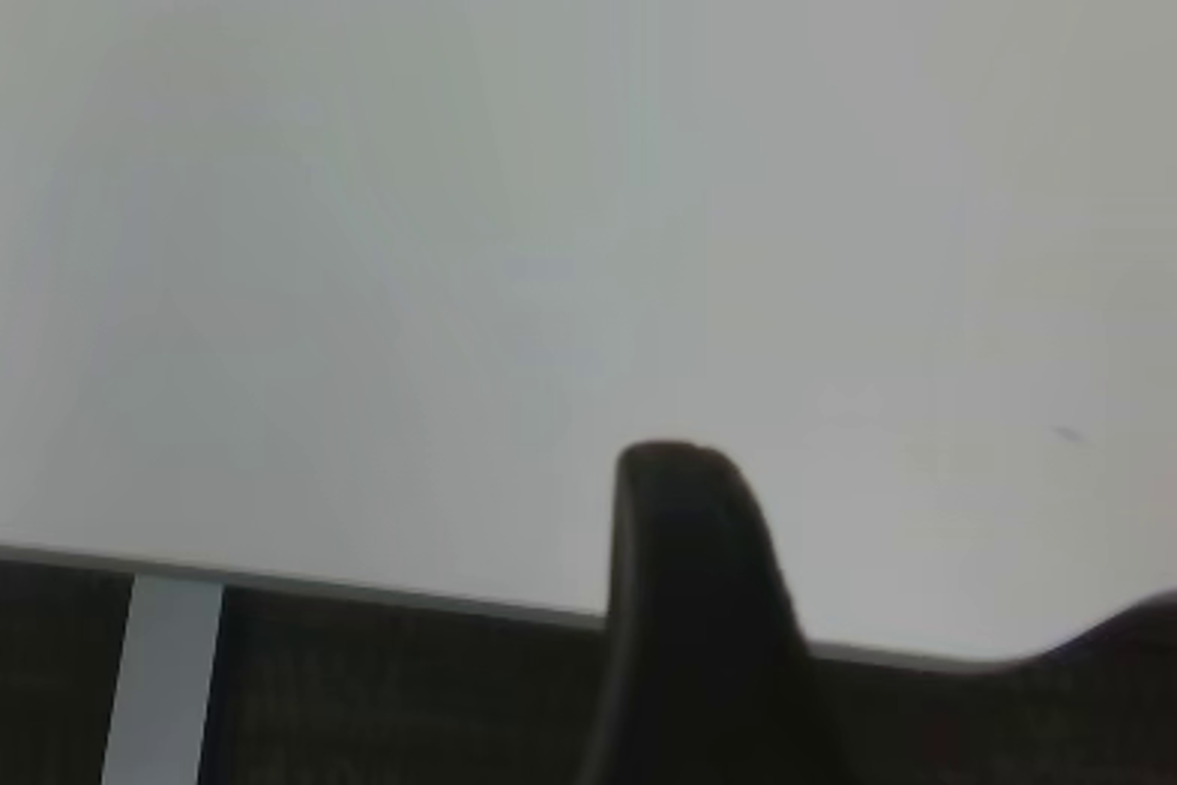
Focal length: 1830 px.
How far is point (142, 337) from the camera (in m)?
0.50
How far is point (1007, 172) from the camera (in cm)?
52.1
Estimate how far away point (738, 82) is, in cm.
53.4
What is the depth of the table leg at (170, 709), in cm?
136.2
